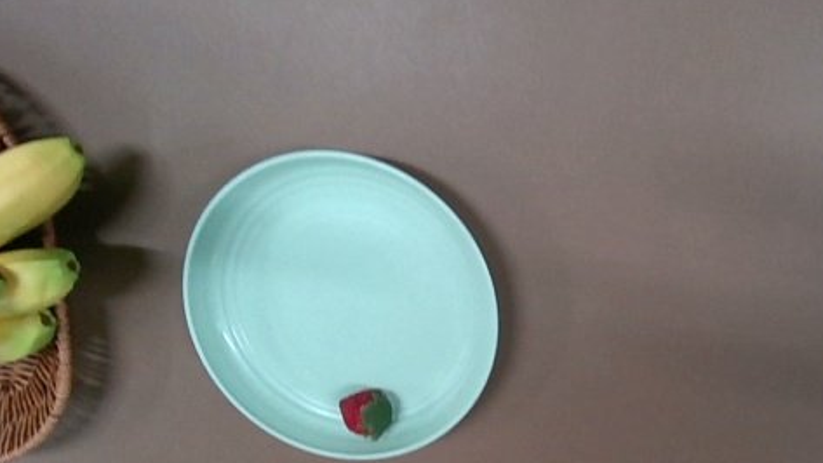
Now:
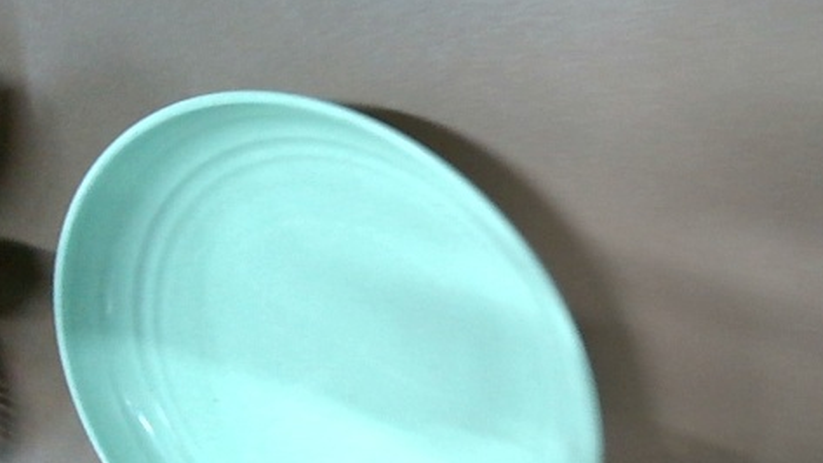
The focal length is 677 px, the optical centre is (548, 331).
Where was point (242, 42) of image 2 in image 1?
[294, 125]
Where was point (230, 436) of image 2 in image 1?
[281, 348]
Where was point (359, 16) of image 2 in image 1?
[361, 112]
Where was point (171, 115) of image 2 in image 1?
[269, 164]
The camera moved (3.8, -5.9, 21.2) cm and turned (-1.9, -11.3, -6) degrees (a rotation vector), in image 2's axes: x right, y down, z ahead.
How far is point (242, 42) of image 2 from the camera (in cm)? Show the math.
Match in image 1: (294, 125)
Lens distortion: small
With the camera's turn undone = (294, 125) rotated by (1.9, 11.3, 6) degrees = (458, 93)
Shift in x = 458 − 242 = 216 px
Pixels from centre = 458 − 548 = -90 px
Depth = (focal length × move right − pixels from centre × move ahead) ÷ shift = (677 × 3.8 − (-90) × 21.2) ÷ 216 = (2572.6 − (-1908)) ÷ 216 = 4480.6 ÷ 216 = 20.7 cm
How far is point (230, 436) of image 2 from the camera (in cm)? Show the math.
Match in image 1: (281, 348)
Lens distortion: small
With the camera's turn undone = (281, 348) rotated by (1.9, 11.3, 6) degrees = (426, 305)
Shift in x = 426 − 230 = 196 px
Pixels from centre = 426 − 548 = -122 px
Depth = (focal length × move right − pixels from centre × move ahead) ÷ shift = (677 × 3.8 − (-122) × 21.2) ÷ 196 = (2572.6 − (-2586.4)) ÷ 196 = 5159 ÷ 196 = 26.3 cm
